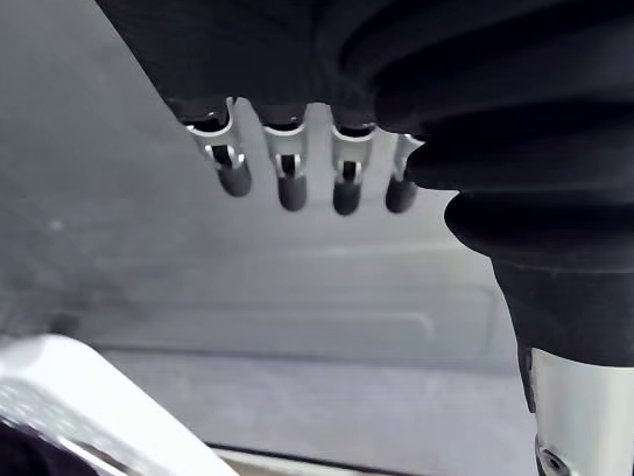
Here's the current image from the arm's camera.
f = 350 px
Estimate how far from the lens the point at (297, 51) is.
It's roughly 0.076 m from the lens.
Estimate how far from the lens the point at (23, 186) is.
It's roughly 0.241 m from the lens.
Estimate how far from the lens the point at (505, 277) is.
It's roughly 0.077 m from the lens.
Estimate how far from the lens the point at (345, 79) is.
It's roughly 0.075 m from the lens.
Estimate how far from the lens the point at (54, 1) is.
It's roughly 0.137 m from the lens.
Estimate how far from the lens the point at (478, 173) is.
It's roughly 0.061 m from the lens.
